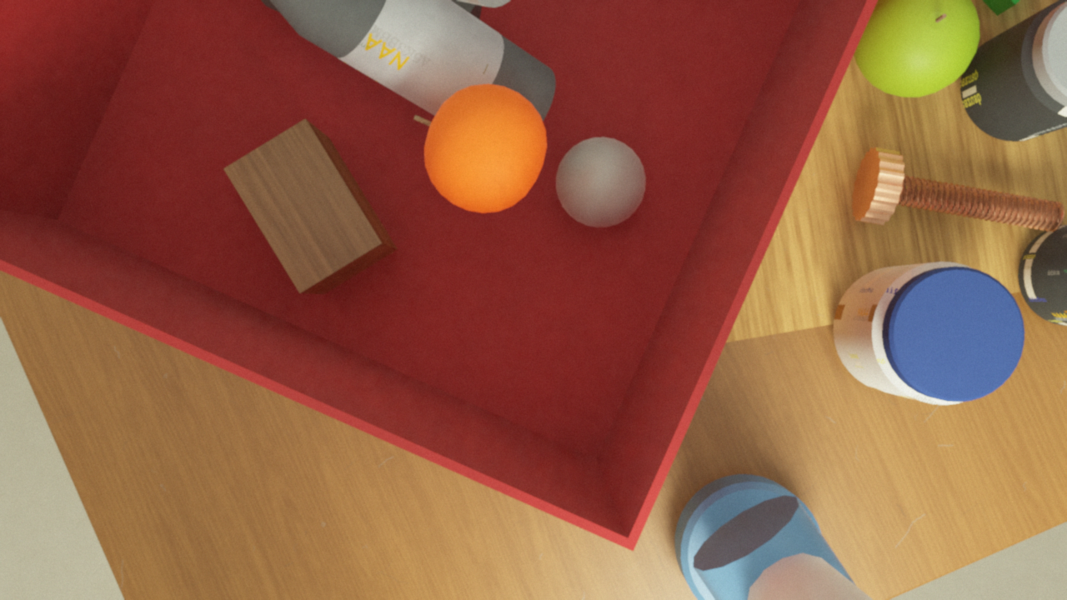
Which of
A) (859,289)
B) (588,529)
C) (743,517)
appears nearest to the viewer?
(588,529)

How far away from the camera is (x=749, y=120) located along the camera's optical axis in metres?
0.631

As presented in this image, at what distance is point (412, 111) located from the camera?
25.43 inches

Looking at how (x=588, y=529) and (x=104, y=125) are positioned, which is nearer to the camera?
(x=588, y=529)

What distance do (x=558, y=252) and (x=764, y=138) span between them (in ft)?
0.541

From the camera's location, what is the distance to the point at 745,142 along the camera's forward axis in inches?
23.82

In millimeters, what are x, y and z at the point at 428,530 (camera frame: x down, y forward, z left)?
(154, 648, 70)

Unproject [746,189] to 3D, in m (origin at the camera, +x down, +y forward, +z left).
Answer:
(-0.060, 0.525, -0.115)

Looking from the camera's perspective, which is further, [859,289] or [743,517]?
[859,289]

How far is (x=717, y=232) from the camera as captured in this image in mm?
559

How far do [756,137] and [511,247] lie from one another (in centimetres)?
17.4

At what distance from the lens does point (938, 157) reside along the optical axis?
2.125 ft

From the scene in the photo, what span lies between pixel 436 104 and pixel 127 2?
8.84 inches

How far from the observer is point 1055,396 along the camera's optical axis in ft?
2.128

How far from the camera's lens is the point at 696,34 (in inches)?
25.43

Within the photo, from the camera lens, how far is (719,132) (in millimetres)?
646

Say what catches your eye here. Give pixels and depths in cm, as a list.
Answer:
- bolt [894,188]: 60.0 cm
- ball [600,182]: 59.0 cm

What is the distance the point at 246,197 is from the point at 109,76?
14.5cm
